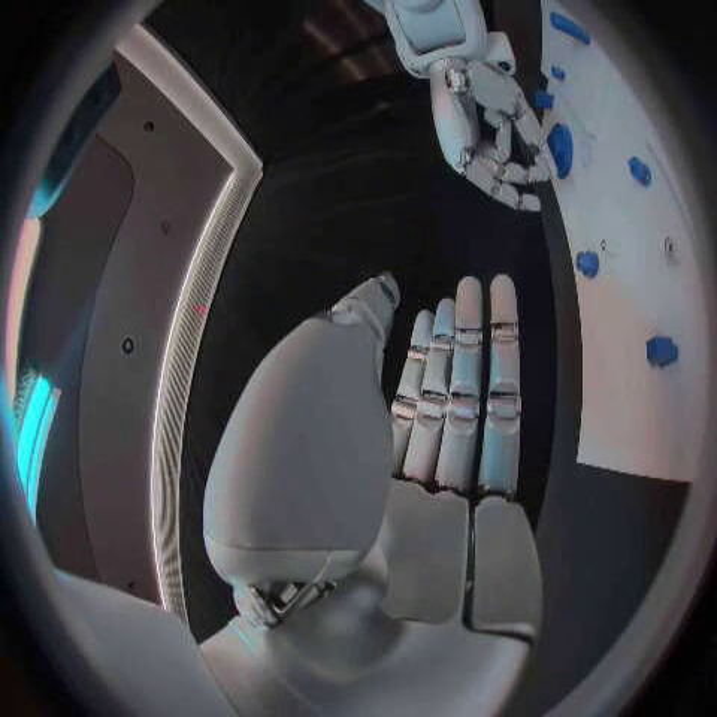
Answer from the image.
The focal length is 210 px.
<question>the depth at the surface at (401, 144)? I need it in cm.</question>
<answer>roughly 79.5 centimeters</answer>
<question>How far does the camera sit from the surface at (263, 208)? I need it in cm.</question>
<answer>roughly 113.7 centimeters</answer>
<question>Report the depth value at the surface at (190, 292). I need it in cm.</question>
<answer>roughly 106.1 centimeters</answer>
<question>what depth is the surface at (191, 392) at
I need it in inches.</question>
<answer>roughly 41.7 inches</answer>
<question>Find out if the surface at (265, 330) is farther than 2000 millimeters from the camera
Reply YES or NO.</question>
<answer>NO</answer>
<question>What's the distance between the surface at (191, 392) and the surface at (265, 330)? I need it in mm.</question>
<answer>roughly 766 millimeters</answer>
